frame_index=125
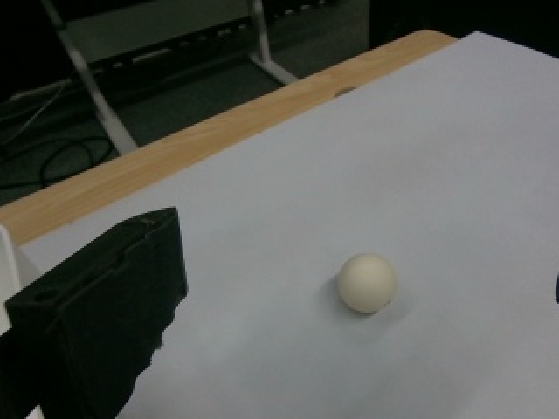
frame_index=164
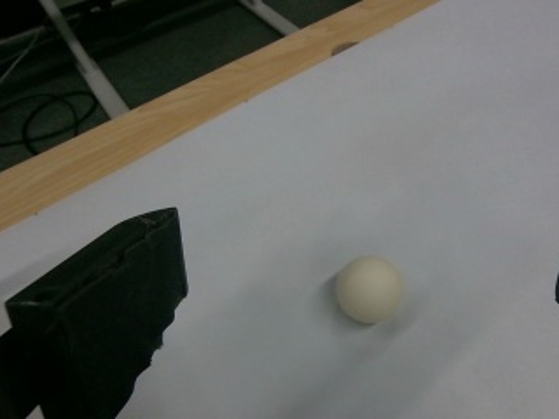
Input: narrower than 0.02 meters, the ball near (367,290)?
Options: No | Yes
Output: No
